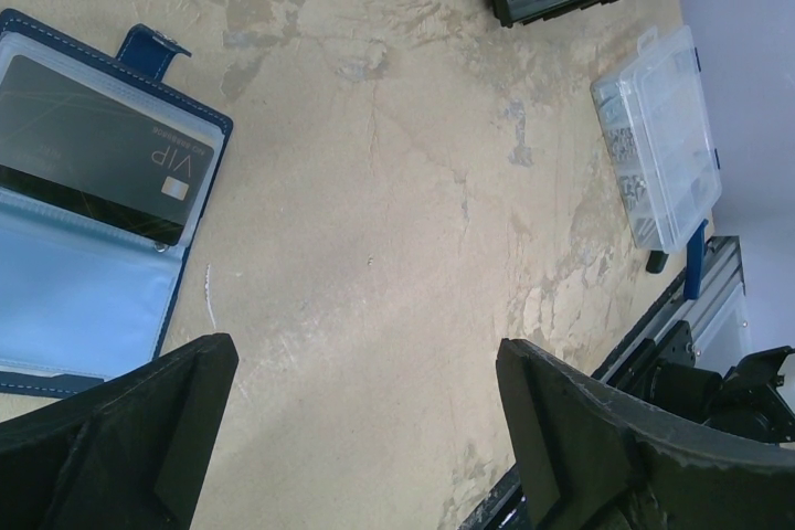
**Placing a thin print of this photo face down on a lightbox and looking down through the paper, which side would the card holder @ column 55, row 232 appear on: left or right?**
right

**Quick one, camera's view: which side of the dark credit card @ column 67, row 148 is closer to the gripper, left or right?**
right

